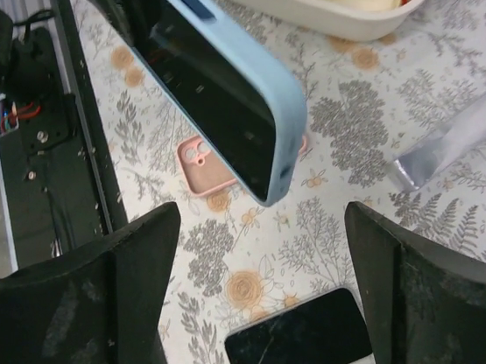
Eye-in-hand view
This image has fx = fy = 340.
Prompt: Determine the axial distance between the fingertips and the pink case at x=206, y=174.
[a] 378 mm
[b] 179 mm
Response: [b] 179 mm

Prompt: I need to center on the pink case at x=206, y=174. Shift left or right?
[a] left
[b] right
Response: [a] left

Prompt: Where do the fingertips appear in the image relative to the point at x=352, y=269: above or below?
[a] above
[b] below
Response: [a] above

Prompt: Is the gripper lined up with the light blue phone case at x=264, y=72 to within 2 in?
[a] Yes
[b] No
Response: [b] No

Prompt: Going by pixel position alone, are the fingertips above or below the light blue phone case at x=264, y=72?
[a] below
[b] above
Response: [a] below

